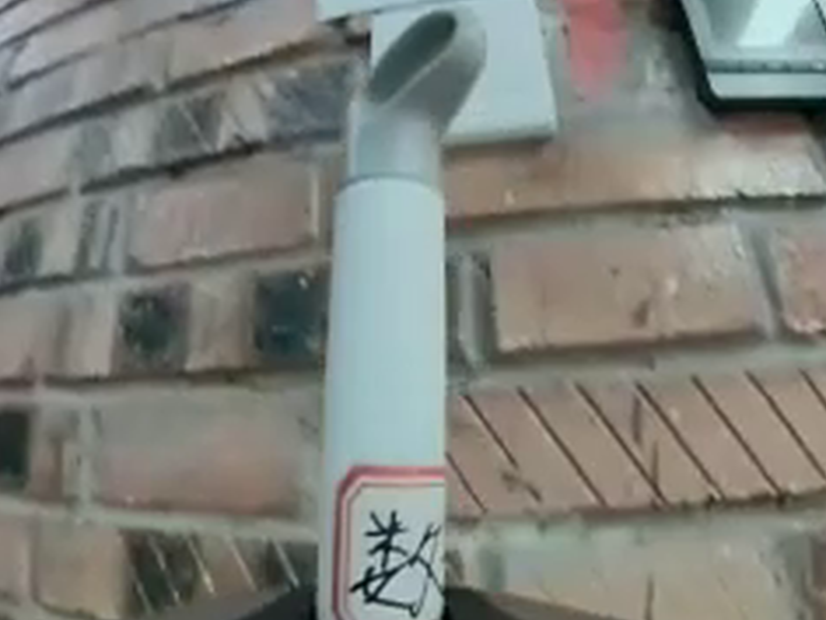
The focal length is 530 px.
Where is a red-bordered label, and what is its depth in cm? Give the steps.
Position in the image: (386, 597)
Endpoints: (335, 552), (444, 557)
Size in the image = sqrt((444 - 335)^2 + (557 - 552)^2) = 109 px
Real size ≈ 2.1 cm
Distance from the camera = focal length * real size / size in the image = 530 * 2.1 / 109 = 10.2 cm
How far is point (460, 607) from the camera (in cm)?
9.8
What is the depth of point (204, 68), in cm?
29.8
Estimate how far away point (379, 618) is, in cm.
9.4
